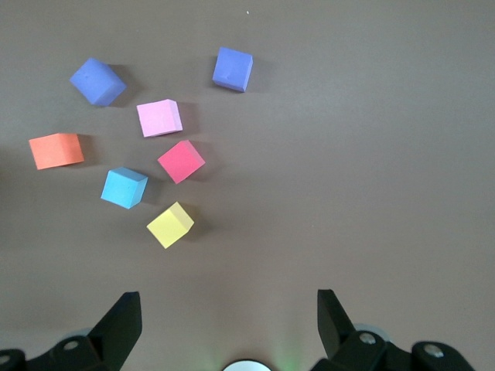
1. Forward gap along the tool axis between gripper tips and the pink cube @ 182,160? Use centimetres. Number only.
42.0
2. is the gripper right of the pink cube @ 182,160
yes
